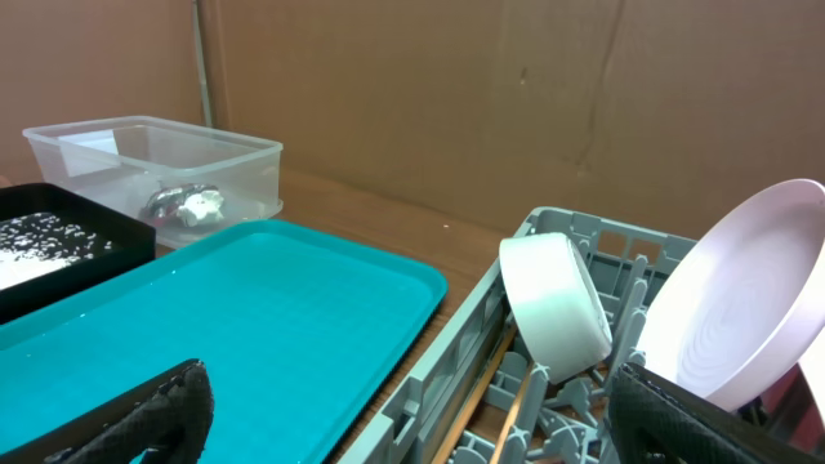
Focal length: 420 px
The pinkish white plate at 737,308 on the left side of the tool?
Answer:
nope
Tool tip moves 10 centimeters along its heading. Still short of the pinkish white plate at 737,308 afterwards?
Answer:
yep
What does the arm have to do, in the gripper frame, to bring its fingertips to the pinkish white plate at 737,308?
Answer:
right 21.8 centimeters, down 9.1 centimeters, forward 15.9 centimeters
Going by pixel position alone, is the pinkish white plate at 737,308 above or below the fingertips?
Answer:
above
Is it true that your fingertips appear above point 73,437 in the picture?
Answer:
yep
